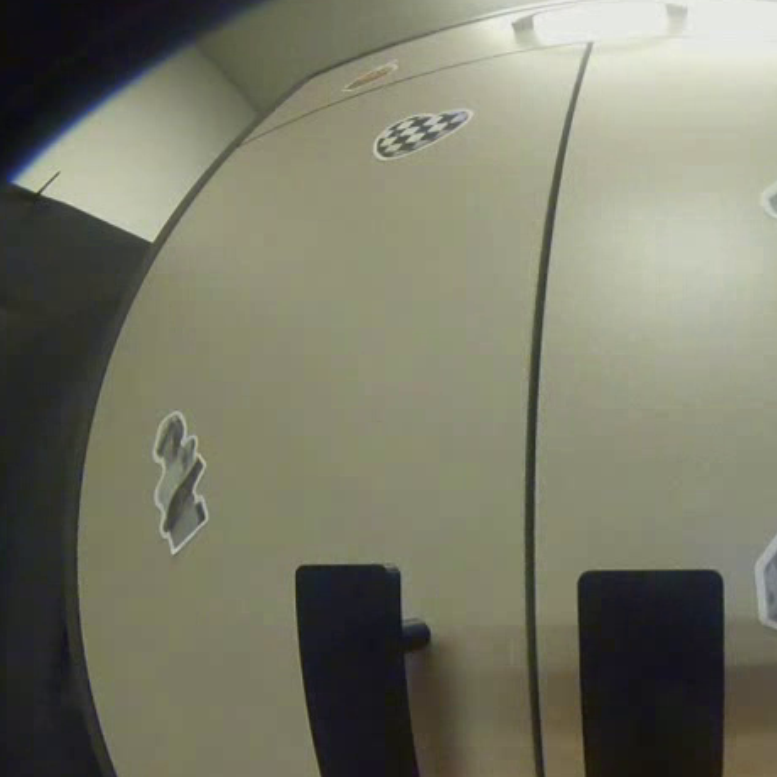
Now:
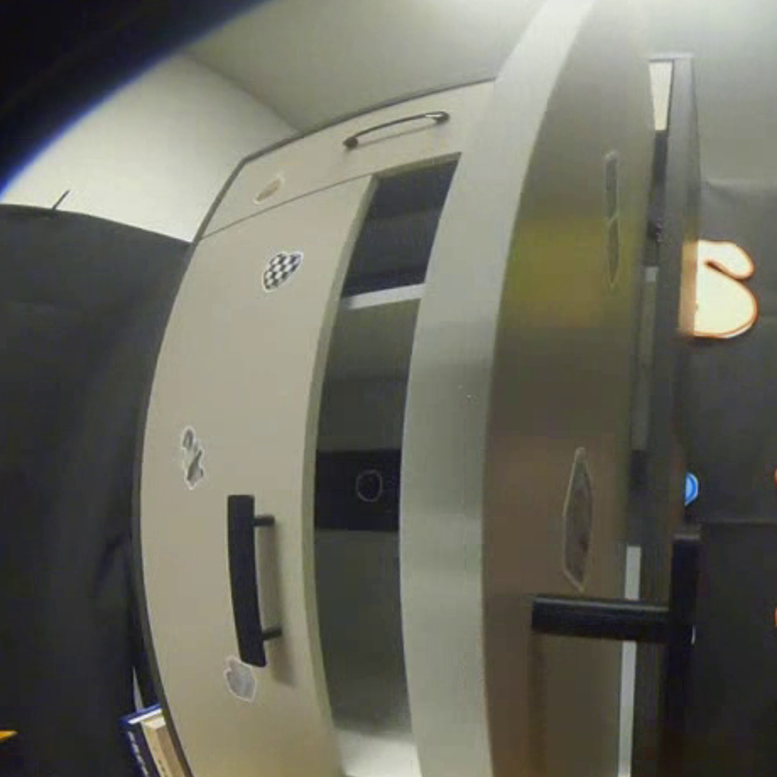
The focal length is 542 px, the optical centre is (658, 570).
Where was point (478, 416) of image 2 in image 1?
moved
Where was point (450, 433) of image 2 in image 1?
moved
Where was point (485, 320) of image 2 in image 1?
moved
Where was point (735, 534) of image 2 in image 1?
out of view
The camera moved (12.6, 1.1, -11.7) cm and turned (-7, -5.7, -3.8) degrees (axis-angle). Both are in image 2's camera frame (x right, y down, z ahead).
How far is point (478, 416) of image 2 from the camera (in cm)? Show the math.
In image 1: it moved, so can't triangulate
Depth ≈ 9.7 cm
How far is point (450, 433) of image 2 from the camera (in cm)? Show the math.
In image 1: it moved, so can't triangulate
Depth ≈ 9.7 cm
